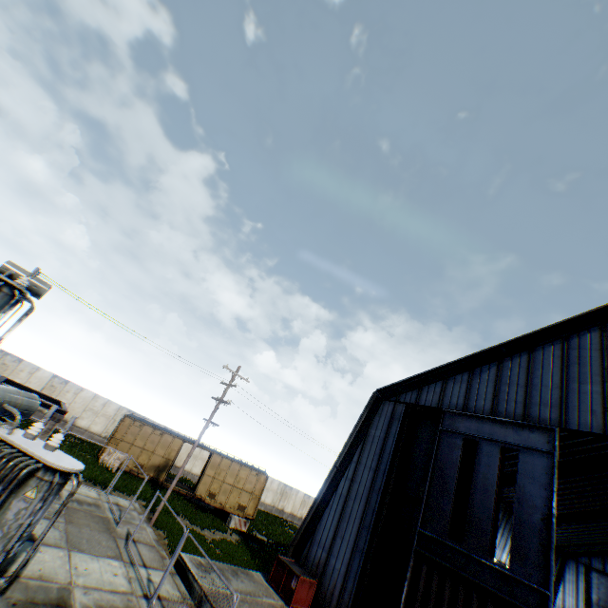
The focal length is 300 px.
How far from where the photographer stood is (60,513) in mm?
8477

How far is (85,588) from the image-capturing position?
9.12m

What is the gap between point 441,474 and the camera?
13969 millimetres

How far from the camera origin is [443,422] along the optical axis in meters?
15.4

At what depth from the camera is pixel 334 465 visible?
58.1ft

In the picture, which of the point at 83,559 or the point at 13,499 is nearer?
the point at 13,499

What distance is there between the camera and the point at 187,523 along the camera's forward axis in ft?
64.4

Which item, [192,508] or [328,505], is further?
[192,508]

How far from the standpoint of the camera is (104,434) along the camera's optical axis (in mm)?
27859

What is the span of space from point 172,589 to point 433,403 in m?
14.0

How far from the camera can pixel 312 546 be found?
16062 mm

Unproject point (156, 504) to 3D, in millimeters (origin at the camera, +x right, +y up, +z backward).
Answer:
(-9476, -12888, -19500)

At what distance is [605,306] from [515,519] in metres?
9.93

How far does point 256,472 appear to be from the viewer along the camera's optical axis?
25.7 metres

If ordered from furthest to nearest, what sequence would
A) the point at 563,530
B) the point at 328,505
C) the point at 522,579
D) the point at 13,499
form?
the point at 563,530 > the point at 328,505 > the point at 522,579 > the point at 13,499

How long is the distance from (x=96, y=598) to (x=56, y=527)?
4121 mm

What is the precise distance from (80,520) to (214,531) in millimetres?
10285

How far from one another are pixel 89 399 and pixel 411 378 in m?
27.7

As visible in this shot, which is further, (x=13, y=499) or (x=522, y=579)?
(x=522, y=579)

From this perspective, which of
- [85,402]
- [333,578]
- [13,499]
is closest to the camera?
[13,499]

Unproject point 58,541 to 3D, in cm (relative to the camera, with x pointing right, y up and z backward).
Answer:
(-862, -835, -1067)

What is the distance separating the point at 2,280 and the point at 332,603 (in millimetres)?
18897

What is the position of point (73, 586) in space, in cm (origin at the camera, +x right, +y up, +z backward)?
(-678, -832, -895)
